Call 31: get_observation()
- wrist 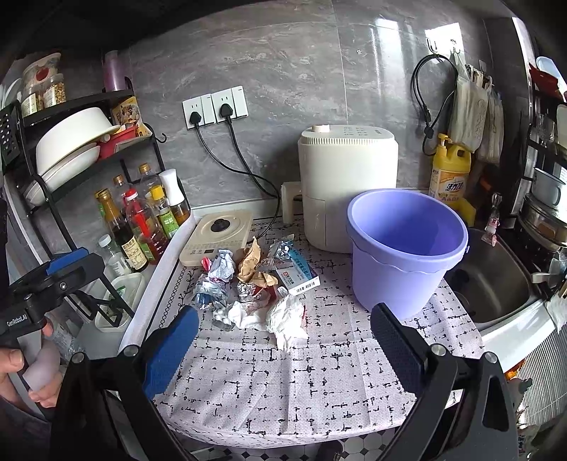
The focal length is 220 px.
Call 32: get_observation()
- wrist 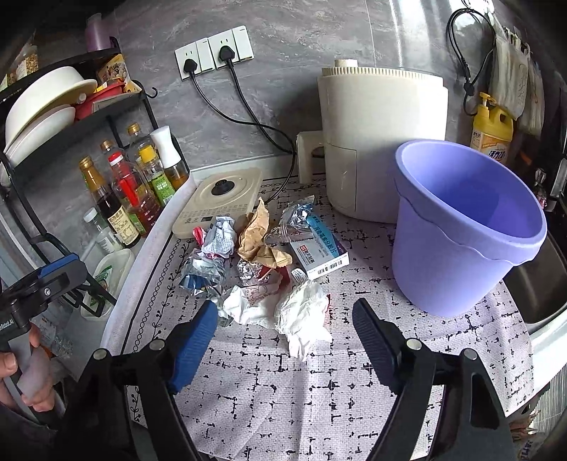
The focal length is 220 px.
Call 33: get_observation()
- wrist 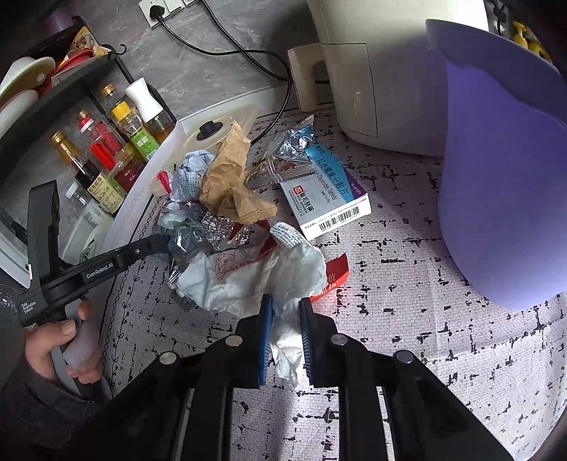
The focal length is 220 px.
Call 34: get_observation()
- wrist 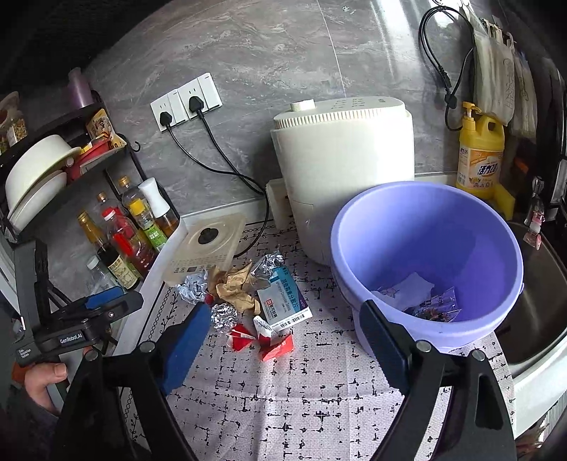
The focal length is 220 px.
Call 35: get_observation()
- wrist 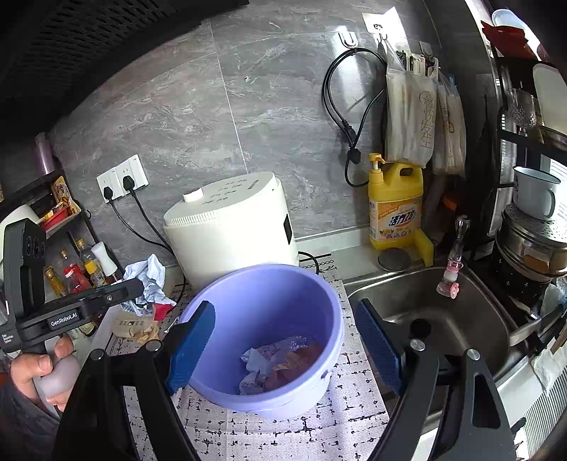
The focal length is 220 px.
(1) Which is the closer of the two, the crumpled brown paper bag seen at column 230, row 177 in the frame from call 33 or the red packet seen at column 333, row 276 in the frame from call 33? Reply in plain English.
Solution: Between the red packet seen at column 333, row 276 in the frame from call 33 and the crumpled brown paper bag seen at column 230, row 177 in the frame from call 33, the nearer to the camera turns out to be the red packet.
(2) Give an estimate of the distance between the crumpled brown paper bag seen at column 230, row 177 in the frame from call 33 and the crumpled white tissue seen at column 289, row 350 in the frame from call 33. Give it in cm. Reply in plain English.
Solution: The 3D distance between the crumpled brown paper bag seen at column 230, row 177 in the frame from call 33 and the crumpled white tissue seen at column 289, row 350 in the frame from call 33 comes to 15.3cm.
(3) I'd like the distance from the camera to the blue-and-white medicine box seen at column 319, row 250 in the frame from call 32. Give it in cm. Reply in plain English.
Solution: The picture puts the blue-and-white medicine box seen at column 319, row 250 in the frame from call 32 at a depth of 30.3cm.
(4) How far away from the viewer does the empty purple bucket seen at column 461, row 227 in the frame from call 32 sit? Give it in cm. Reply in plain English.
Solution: The depth of the empty purple bucket seen at column 461, row 227 in the frame from call 32 is 11.6cm.
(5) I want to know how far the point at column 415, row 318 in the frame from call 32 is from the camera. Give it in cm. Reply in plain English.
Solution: The estimated depth of the point at column 415, row 318 in the frame from call 32 from the camera is 22.7cm.
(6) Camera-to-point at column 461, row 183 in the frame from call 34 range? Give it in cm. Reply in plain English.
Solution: By my estimate, the point at column 461, row 183 in the frame from call 34 is 38.0cm from the camera.
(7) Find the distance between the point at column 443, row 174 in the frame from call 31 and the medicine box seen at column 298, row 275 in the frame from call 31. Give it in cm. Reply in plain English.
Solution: A straight line from the point at column 443, row 174 in the frame from call 31 to the medicine box seen at column 298, row 275 in the frame from call 31 would be 51.5cm long.
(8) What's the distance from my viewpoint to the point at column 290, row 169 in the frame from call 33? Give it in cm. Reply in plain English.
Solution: The distance from the camera to the point at column 290, row 169 in the frame from call 33 comes out to 21.3cm.
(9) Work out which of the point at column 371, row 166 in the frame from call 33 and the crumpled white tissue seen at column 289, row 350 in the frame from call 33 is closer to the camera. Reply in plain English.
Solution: Of the crumpled white tissue seen at column 289, row 350 in the frame from call 33 and the point at column 371, row 166 in the frame from call 33, the one nearer the lens is the crumpled white tissue seen at column 289, row 350 in the frame from call 33.
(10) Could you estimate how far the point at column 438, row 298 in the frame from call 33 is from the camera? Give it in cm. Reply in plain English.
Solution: The depth of the point at column 438, row 298 in the frame from call 33 is 13.1cm.
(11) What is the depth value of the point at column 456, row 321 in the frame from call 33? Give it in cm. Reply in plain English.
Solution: The picture puts the point at column 456, row 321 in the frame from call 33 at a depth of 11.6cm.
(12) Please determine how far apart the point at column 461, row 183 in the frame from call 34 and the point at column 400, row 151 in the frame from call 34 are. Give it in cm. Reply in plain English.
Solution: distance from the point at column 461, row 183 in the frame from call 34 to the point at column 400, row 151 in the frame from call 34 is roughly 33.7cm
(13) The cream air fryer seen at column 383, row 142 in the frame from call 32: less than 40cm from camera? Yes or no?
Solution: Yes.
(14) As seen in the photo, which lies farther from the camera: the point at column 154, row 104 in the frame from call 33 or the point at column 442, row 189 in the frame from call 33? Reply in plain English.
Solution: Of the point at column 154, row 104 in the frame from call 33 and the point at column 442, row 189 in the frame from call 33, the camera is farther from the point at column 154, row 104 in the frame from call 33.
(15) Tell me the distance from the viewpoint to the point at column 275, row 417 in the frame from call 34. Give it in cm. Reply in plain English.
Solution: The point at column 275, row 417 in the frame from call 34 lies at roughly 20.9cm from the camera.
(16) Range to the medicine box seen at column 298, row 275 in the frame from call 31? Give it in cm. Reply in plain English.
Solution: The depth of the medicine box seen at column 298, row 275 in the frame from call 31 is 41.2cm.
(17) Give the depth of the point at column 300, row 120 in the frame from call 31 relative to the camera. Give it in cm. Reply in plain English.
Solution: Along the camera's viewing axis, the point at column 300, row 120 in the frame from call 31 is 50.4cm out.
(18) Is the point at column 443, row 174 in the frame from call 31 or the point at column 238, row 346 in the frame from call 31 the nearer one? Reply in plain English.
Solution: Of the point at column 443, row 174 in the frame from call 31 and the point at column 238, row 346 in the frame from call 31, nearest the camera position is the point at column 238, row 346 in the frame from call 31.
